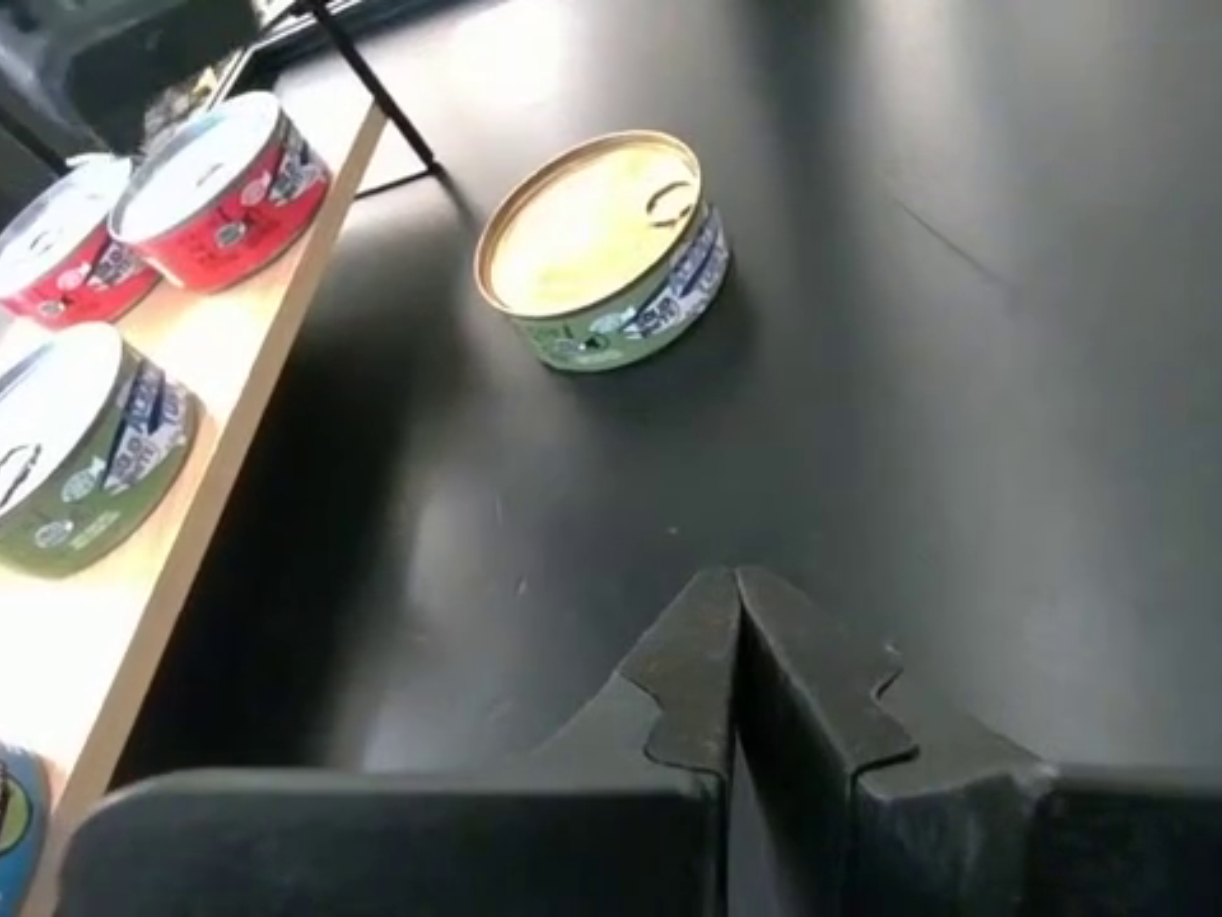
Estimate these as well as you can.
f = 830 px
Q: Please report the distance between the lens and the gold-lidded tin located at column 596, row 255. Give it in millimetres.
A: ~267 mm
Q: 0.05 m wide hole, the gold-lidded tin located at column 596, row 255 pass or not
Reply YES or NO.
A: NO
